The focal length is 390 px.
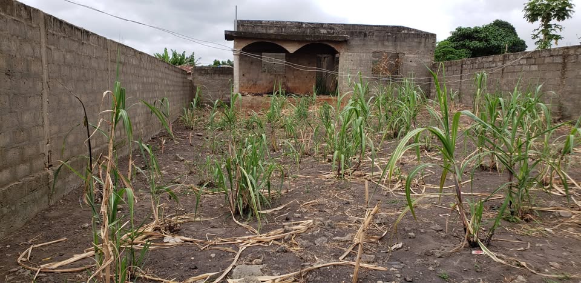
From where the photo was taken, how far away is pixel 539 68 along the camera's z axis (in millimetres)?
6734

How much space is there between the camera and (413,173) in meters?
1.68

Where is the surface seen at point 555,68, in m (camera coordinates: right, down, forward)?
(4.34, -1.19, 6.38)

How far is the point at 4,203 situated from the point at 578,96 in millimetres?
7192

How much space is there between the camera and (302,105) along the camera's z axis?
4828 mm

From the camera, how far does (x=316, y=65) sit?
13023 mm

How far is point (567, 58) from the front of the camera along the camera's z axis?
20.1 feet

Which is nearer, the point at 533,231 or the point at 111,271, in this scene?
the point at 111,271

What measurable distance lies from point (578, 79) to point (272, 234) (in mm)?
6019

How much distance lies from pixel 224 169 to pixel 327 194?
1.16m

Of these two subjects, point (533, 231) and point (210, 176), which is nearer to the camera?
point (533, 231)

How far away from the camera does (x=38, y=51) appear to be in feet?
8.87

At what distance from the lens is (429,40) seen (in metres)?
11.2

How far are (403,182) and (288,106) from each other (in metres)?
2.47

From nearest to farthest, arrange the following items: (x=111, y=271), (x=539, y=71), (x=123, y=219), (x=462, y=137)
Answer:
(x=111, y=271)
(x=123, y=219)
(x=462, y=137)
(x=539, y=71)

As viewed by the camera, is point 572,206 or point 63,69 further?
point 63,69

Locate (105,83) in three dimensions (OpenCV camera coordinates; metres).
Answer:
(-1.94, -0.60, 4.09)

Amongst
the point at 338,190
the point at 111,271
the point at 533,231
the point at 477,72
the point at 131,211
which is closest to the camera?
the point at 131,211

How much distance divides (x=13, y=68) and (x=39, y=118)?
43 cm

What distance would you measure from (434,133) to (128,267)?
4.83 ft

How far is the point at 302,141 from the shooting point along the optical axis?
4492 mm

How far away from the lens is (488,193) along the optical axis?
281 cm

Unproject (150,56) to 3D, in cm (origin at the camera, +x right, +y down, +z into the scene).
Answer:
(-227, -137, 633)
